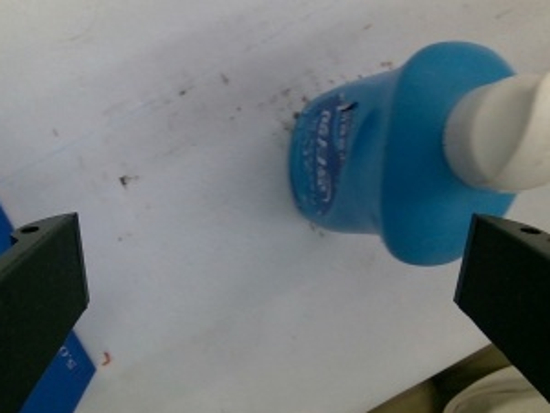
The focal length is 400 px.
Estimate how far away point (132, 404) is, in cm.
30.6
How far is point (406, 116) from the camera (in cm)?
13.4
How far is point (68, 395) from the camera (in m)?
0.24
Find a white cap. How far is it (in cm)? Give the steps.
Location: (516, 121)
Edge pixels: (510, 76), (528, 186)
Size in pixels = √((528 − 510)² + (186 − 76)²) = 111 px
Actual size ≈ 3.1 cm
Distance from the camera = focal length × actual size / size in pixels = 400 × 3.1 / 111 = 11.2 cm
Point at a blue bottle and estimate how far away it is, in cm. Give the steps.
Location: (373, 178)
Edge pixels: (380, 235), (461, 43)
Size in pixels = √((461 − 380)² + (235 − 43)²) = 208 px
Actual size ≈ 7.3 cm
Distance from the camera = focal length × actual size / size in pixels = 400 × 7.3 / 208 = 14.0 cm
